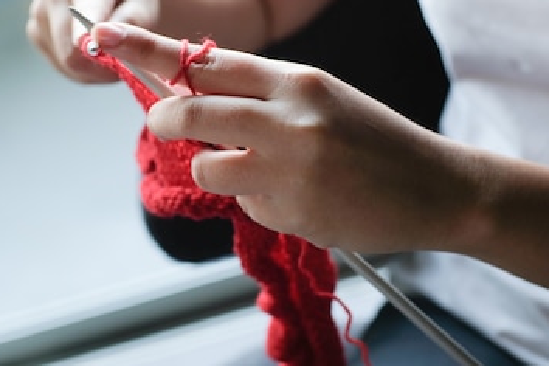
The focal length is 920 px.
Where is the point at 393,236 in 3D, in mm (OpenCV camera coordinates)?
(67, 30, 533)

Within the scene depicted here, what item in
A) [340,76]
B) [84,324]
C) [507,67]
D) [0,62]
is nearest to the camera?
[507,67]

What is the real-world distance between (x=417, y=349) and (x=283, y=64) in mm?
340

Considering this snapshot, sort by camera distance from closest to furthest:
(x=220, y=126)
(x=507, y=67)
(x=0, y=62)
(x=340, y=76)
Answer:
(x=220, y=126) < (x=507, y=67) < (x=340, y=76) < (x=0, y=62)

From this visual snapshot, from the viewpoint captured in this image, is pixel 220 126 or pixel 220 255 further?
pixel 220 255

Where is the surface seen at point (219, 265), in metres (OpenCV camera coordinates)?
(-0.09, 0.13, 1.42)

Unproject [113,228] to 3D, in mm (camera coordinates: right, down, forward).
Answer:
(-275, 79, 1560)

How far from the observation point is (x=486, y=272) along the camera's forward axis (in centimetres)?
74

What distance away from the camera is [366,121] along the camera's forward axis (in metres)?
0.51

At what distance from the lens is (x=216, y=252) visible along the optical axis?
2.84ft

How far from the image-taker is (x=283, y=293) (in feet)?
2.38

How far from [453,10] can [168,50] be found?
276mm

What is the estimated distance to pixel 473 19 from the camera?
0.69 meters

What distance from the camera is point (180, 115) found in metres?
0.51

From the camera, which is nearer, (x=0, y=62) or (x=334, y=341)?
(x=334, y=341)

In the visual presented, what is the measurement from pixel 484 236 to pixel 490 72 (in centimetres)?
21

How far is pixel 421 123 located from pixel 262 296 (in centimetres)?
25

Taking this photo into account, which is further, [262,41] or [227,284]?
[227,284]

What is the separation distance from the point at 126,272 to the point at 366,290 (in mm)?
396

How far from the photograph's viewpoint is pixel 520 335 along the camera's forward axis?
714 millimetres

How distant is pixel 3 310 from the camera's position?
4.80ft

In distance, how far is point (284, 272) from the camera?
2.35 feet

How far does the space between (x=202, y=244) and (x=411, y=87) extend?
0.24 m
